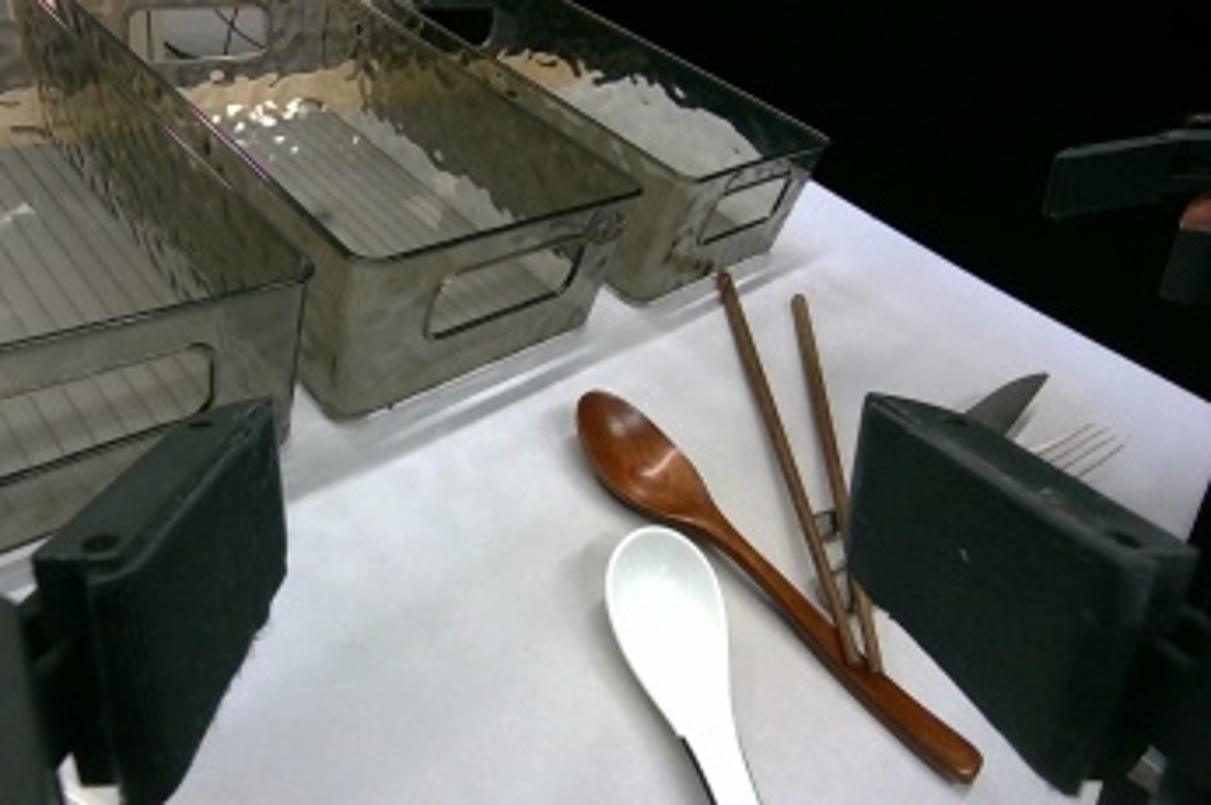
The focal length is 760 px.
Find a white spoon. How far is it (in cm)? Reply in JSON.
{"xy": [663, 600], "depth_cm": 25.2}
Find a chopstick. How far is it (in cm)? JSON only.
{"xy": [722, 278], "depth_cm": 44.1}
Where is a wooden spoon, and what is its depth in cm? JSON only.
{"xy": [645, 467], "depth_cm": 29.0}
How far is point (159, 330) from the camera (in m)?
0.205
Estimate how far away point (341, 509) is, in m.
0.263
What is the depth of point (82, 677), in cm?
6.5
